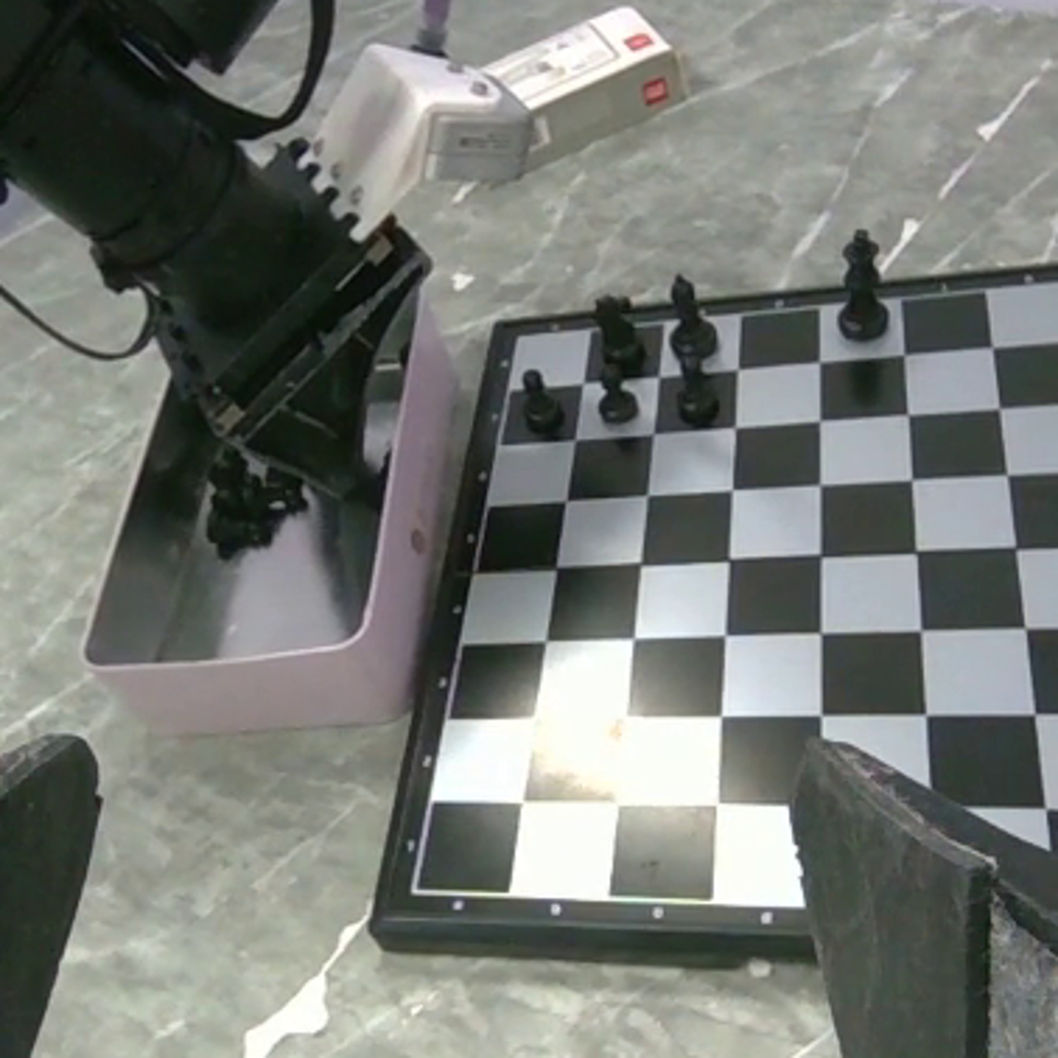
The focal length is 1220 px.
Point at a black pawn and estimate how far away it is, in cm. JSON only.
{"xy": [863, 317], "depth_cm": 47.2}
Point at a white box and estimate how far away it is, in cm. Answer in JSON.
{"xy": [600, 76], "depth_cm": 60.2}
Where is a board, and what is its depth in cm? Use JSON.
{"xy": [930, 566], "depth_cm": 40.8}
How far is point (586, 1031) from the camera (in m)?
0.367
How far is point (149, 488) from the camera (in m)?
0.501
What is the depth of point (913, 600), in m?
0.403
